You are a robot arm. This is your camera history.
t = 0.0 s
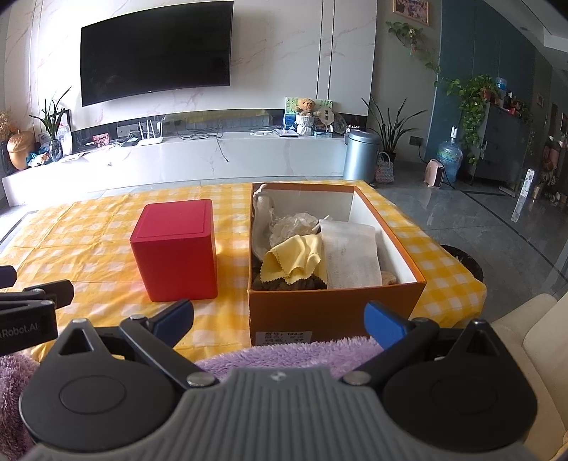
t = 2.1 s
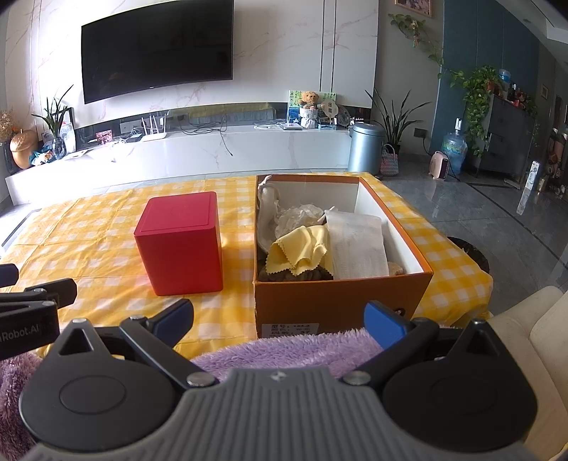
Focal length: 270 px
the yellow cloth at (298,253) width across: 76 millimetres
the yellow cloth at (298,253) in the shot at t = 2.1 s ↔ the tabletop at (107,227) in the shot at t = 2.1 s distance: 489 millimetres
